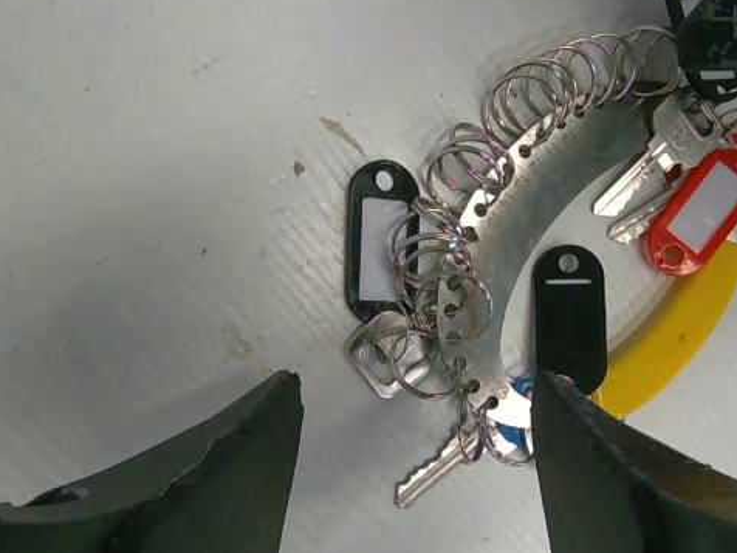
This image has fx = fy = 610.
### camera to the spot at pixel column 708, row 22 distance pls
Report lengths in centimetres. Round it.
16 centimeters

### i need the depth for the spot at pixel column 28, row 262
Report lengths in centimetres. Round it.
16 centimeters

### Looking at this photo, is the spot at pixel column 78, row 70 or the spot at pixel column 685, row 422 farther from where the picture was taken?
the spot at pixel column 685, row 422

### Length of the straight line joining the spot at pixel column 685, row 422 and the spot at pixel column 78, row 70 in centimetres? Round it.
22 centimeters

